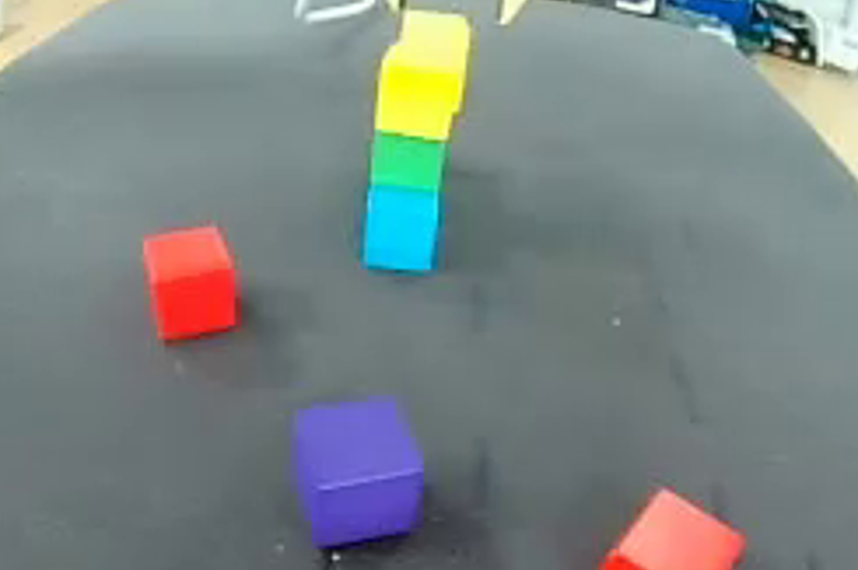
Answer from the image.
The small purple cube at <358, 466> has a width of 0.034 meters.
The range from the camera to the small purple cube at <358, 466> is 0.197 meters.
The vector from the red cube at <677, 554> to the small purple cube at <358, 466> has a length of 0.088 meters.
